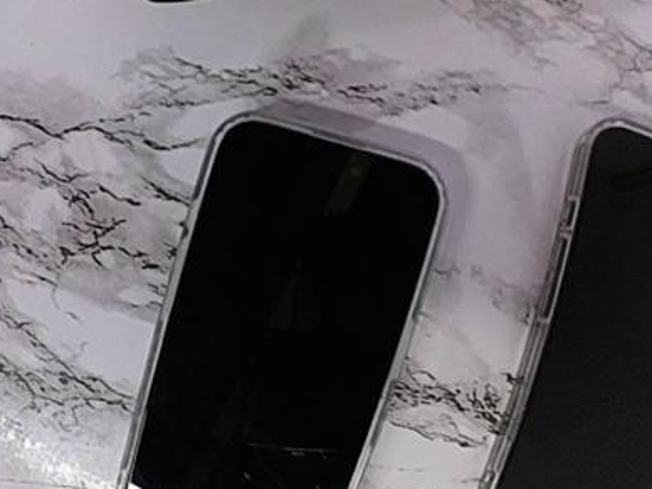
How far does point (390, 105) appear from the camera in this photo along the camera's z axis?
0.605 ft

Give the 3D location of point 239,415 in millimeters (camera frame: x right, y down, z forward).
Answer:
(-26, 53, 172)

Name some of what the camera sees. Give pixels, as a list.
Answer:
- clear case (291, 345)

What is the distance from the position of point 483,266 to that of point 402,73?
0.224 ft

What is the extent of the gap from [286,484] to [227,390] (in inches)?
1.41

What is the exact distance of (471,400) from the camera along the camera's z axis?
0.183 meters

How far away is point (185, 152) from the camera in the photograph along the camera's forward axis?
0.184m

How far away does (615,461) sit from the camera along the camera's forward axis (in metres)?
0.174

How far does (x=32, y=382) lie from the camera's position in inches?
7.17

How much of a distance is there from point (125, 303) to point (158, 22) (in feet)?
0.318

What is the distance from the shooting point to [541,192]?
0.185 m

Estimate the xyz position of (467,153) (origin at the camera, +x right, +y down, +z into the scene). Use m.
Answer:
(0.047, -0.029, 0.184)

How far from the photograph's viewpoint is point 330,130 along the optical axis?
184mm

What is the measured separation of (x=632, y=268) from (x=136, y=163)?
0.552 feet

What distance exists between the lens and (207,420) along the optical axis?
0.564 feet
